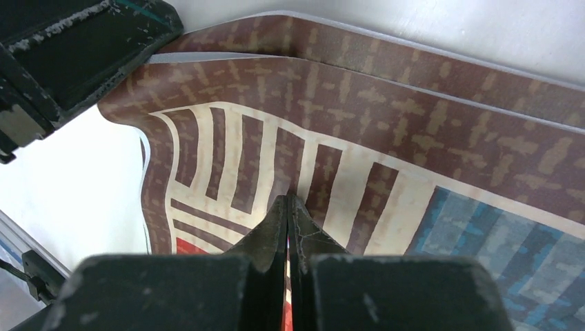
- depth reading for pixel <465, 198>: 0.111 meters.
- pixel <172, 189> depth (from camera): 0.186 meters.
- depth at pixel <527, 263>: 0.109 meters.
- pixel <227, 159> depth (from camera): 0.160 meters.
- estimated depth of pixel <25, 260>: 0.359 meters.
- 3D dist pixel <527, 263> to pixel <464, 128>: 0.056 meters.
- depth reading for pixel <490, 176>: 0.105 meters.
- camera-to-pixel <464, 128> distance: 0.103 meters.
